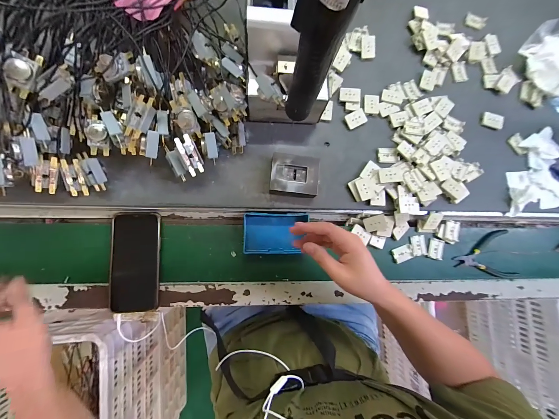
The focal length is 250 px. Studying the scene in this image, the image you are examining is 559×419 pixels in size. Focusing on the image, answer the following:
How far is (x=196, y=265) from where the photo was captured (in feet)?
1.42

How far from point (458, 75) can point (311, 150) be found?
322mm

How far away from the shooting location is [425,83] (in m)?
0.47

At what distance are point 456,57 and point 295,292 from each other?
542 mm

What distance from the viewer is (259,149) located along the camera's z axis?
43.0 centimetres

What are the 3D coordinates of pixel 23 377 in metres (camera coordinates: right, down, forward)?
(-0.297, 0.195, 0.285)

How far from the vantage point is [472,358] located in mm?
347

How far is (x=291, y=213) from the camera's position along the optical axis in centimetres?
43.6

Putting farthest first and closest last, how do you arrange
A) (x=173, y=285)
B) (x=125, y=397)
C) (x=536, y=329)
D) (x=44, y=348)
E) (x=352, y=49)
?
(x=536, y=329), (x=125, y=397), (x=352, y=49), (x=173, y=285), (x=44, y=348)

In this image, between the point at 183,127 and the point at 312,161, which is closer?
the point at 183,127

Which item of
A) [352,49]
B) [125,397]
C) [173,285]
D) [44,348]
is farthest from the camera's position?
[125,397]

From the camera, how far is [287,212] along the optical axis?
1.422 ft

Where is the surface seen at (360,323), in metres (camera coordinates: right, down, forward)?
(0.185, 0.260, 0.560)

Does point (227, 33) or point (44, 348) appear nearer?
point (44, 348)

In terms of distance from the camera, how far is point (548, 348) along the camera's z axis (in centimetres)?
69.6

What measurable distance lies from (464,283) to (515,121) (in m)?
0.33

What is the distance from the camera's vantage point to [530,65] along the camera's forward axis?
1.552ft

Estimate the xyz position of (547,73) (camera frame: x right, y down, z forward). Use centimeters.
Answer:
(49.2, -25.0, 45.2)

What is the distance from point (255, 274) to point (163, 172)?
0.772ft

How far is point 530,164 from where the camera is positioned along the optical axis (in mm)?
459

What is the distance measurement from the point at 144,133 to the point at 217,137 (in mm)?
100

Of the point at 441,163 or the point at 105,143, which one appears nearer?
the point at 105,143

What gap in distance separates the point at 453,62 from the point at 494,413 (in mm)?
557
